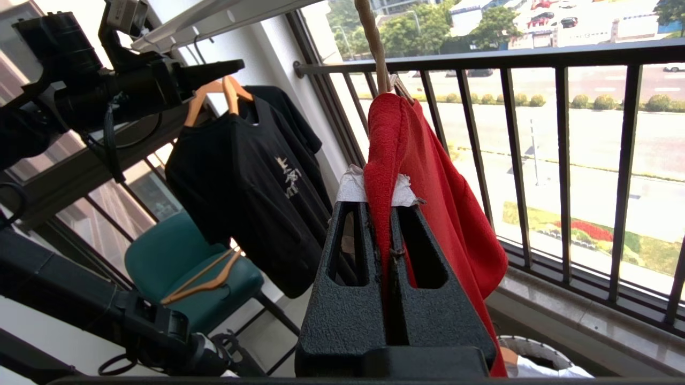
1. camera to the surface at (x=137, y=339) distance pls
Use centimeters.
Roughly 60.3 centimeters.
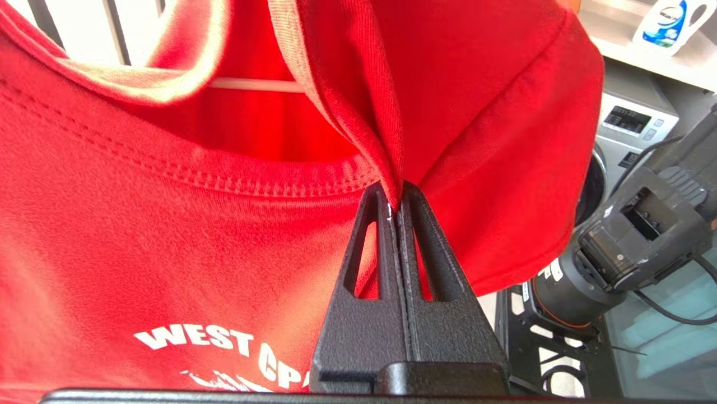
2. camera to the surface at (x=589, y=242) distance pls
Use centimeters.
Roughly 43.1 centimeters.
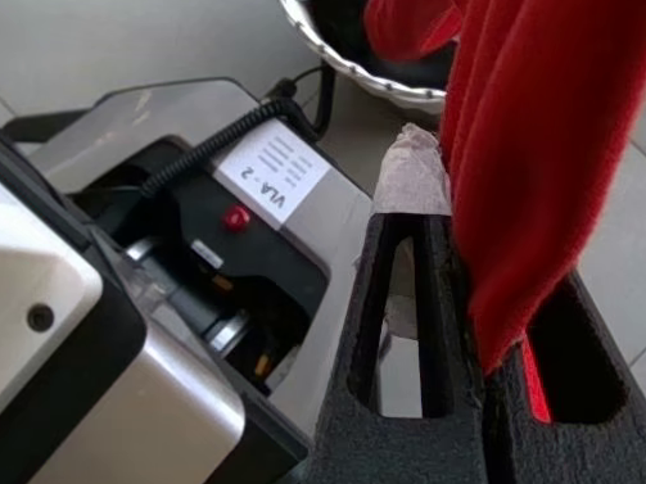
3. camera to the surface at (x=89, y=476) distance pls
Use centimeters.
Roughly 32.6 centimeters.
